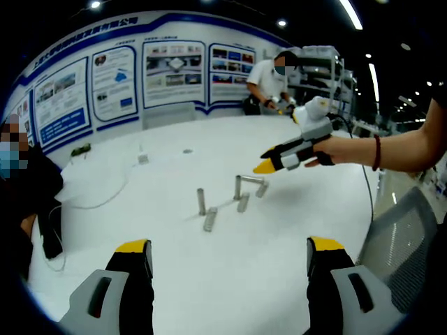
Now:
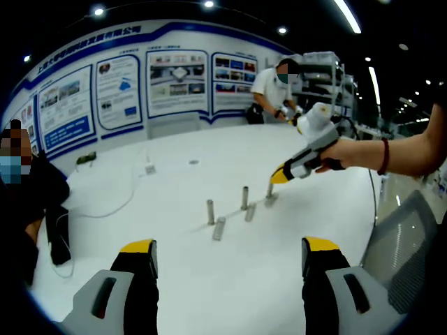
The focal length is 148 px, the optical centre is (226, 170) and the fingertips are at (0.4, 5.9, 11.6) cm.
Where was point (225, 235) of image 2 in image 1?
[216, 225]
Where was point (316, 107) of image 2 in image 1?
[315, 101]
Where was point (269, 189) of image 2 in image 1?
[263, 180]
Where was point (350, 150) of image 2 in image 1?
[343, 146]
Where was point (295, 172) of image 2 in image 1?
[286, 162]
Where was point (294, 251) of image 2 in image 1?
[289, 245]
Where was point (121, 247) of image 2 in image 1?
[115, 246]
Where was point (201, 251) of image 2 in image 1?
[192, 243]
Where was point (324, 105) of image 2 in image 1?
[323, 99]
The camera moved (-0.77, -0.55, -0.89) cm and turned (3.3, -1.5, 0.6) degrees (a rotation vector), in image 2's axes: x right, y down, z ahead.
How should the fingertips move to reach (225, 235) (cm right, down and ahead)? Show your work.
Match in image 1: (216, 225)
Lens distortion: small
Without the rotation = (216, 225) rotated by (-3.3, 1.5, -0.6) degrees = (220, 235)
Shift in x = 220 - 225 = -5 px, too small to triangulate
Depth by eye ≈ 26.5 cm
Right of the camera ≈ -0.3 cm
Down from the camera ≈ 12.3 cm
Offset = (right, down, depth) - fingertips = (-0.3, 12.3, 26.5) - (0.4, 5.9, 11.6) = (-0.7, 6.4, 14.9) cm
Would the fingertips close on that exact spot? no
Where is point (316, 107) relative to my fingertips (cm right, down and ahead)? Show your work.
Match in image 1: (315, 101)
Lens distortion: too large to triangulate
Depth by eye ≈ 20.1 cm
Right of the camera ≈ 15.3 cm
Down from the camera ≈ -10.7 cm
Offset = (right, down, depth) - fingertips = (15.3, -10.7, 20.1) - (0.4, 5.9, 11.6) = (14.9, -16.6, 8.5) cm
Would the fingertips close on that exact spot? no
